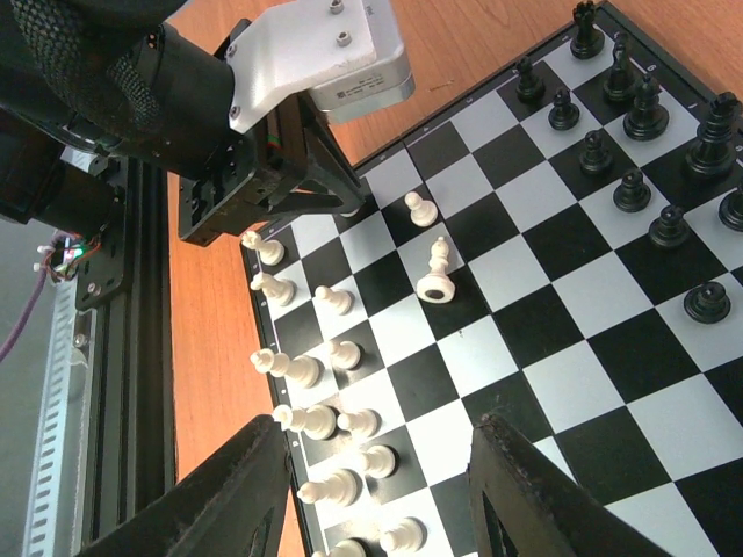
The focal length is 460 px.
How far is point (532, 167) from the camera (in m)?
0.25
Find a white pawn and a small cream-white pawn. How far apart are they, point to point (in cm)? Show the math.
White pawn: pixel (424, 214), depth ≈ 26.2 cm
Small cream-white pawn: pixel (269, 250), depth ≈ 31.0 cm
Offset in the image plane ≈ 10.1 cm
Depth offset = 31.0 - 26.2 = 4.8 cm
Distance = sqrt(offset in the image plane^2 + depth offset^2) = sqrt(10.1^2 + 4.8^2) = 11.2 cm
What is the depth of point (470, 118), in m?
0.28
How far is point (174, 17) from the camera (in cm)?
56.0
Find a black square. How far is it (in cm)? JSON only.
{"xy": [612, 461], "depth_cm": 18.6}
